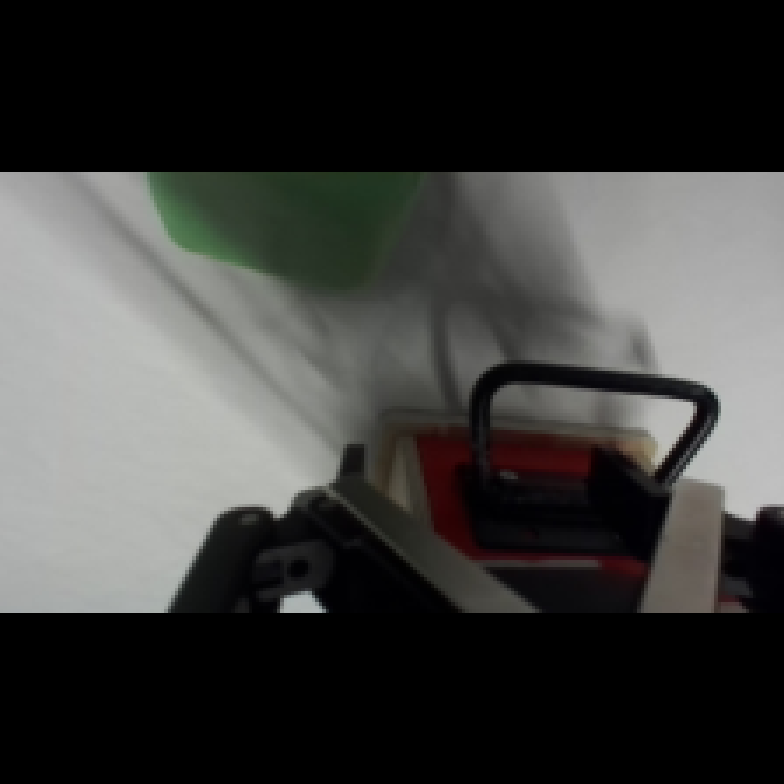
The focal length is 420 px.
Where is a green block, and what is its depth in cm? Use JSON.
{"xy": [323, 229], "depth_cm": 13.3}
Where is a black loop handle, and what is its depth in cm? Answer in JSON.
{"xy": [705, 404], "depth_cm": 16.9}
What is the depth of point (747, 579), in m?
0.105
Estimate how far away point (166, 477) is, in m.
0.228
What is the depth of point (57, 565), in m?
0.256
